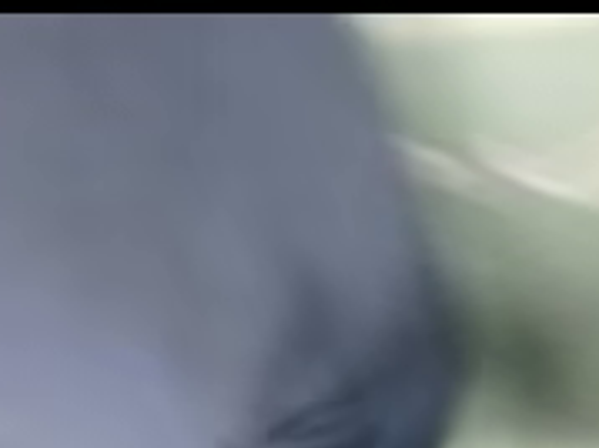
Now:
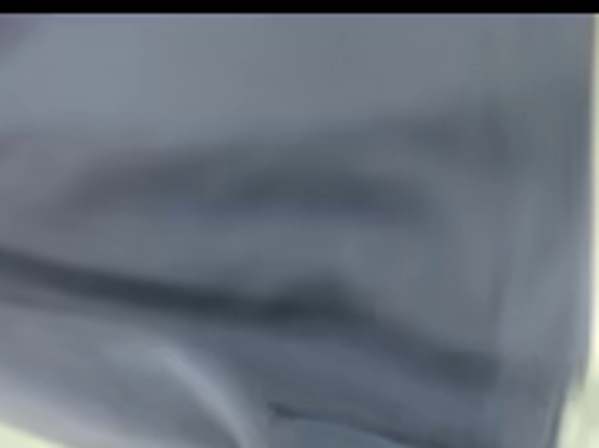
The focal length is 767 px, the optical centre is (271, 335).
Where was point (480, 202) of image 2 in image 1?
out of view
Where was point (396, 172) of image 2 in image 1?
out of view
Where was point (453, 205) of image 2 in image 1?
out of view
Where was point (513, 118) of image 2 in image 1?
out of view
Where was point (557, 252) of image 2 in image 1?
out of view
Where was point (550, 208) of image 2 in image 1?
out of view
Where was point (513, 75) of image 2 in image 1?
out of view
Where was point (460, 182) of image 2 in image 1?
out of view
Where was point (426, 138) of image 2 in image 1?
out of view
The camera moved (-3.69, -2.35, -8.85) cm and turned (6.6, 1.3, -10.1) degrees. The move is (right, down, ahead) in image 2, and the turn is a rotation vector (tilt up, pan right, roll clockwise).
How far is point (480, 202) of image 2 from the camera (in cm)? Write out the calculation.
Match in image 1: out of view, so can't triangulate
Depth ≈ 21.0 cm
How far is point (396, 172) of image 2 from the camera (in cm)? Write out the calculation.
Match in image 1: out of view, so can't triangulate
Depth ≈ 21.9 cm
